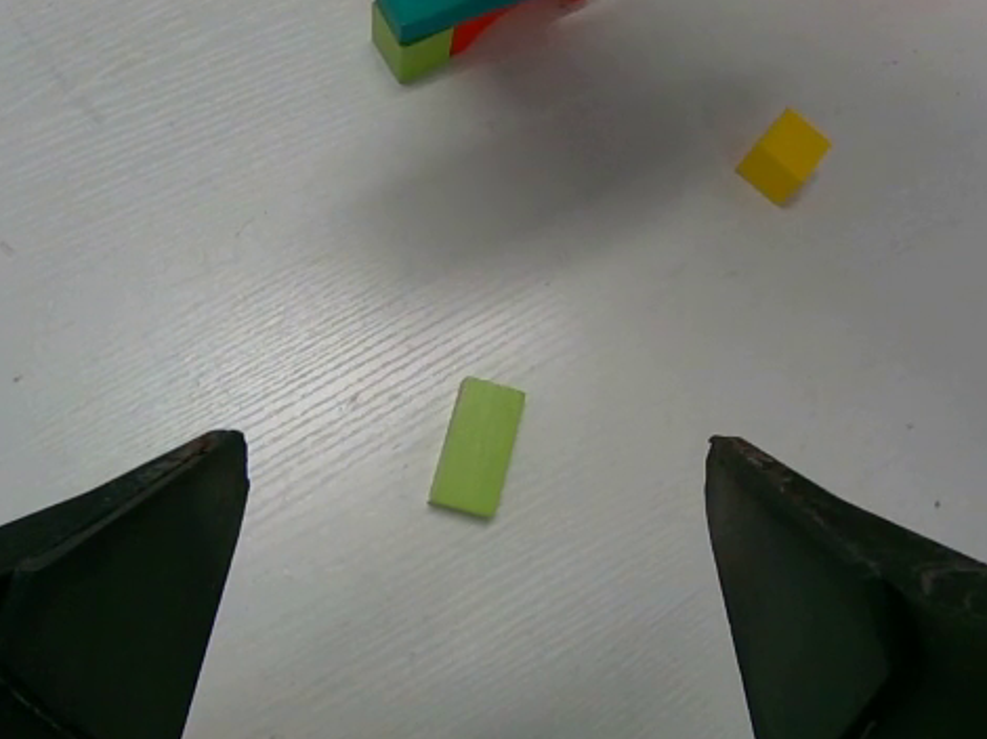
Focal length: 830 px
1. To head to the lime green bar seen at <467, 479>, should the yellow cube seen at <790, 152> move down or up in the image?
Down
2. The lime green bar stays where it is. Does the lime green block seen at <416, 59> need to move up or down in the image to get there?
Down
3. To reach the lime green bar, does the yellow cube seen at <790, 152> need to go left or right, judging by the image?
Left
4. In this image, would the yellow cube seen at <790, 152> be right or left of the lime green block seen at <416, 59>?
Right
